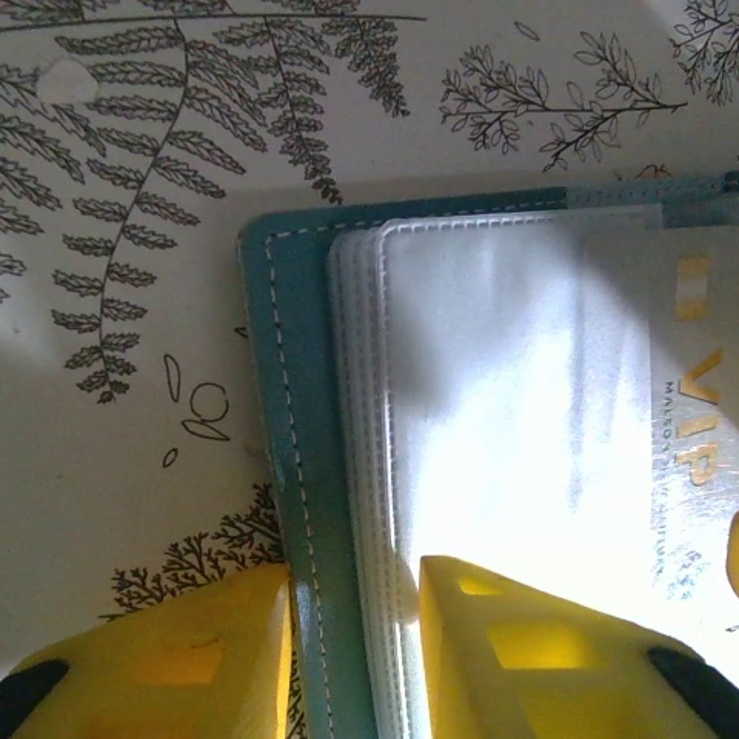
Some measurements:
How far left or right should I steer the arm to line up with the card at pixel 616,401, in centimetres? Right by 4.7 centimetres.
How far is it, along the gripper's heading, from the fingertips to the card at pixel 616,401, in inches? About 1.0 inches.
